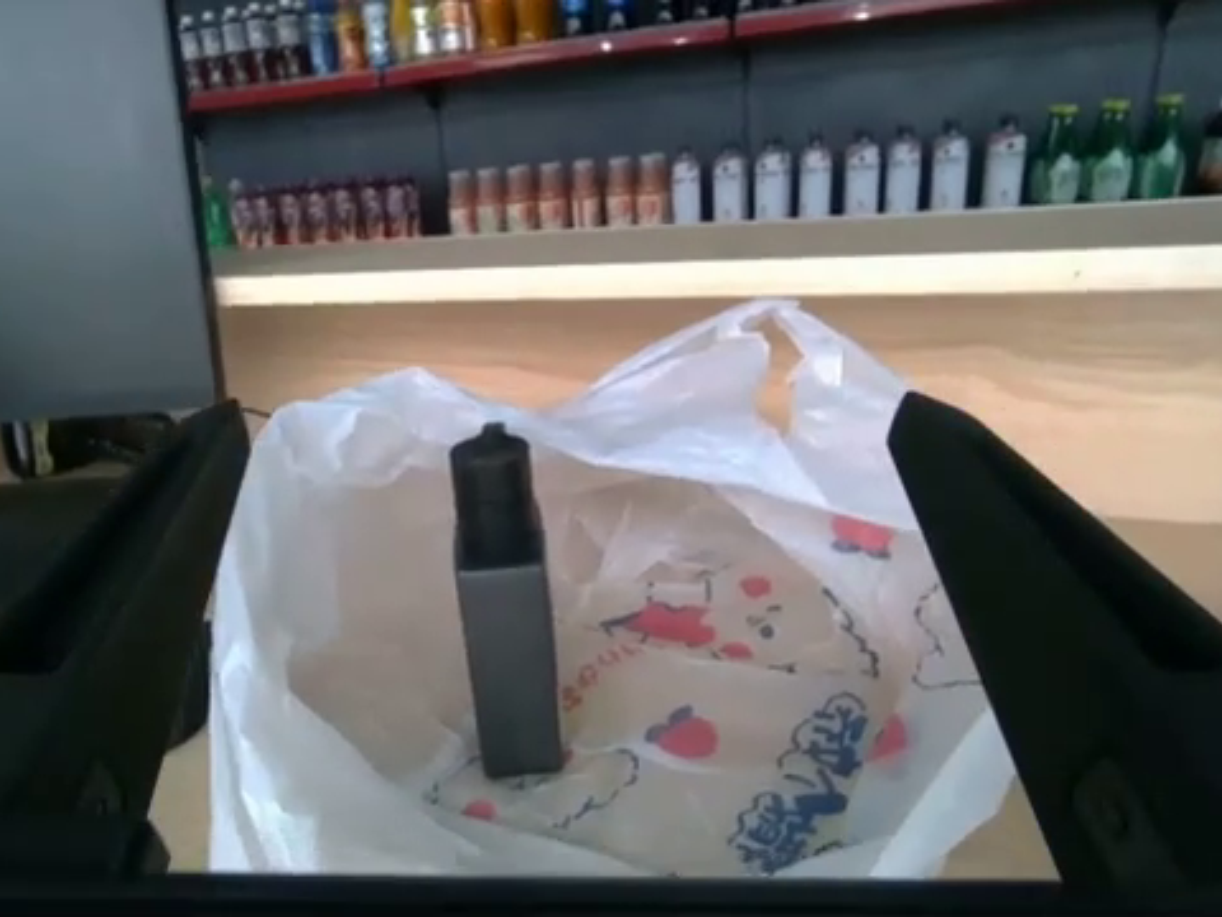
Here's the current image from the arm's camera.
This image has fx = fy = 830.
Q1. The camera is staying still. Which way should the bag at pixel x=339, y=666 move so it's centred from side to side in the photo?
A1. right

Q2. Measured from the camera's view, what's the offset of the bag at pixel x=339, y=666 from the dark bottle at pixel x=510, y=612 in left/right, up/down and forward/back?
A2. left: 0.079 metres; down: 0.039 metres; forward: 0.076 metres

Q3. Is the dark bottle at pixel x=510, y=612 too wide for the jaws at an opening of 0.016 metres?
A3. yes

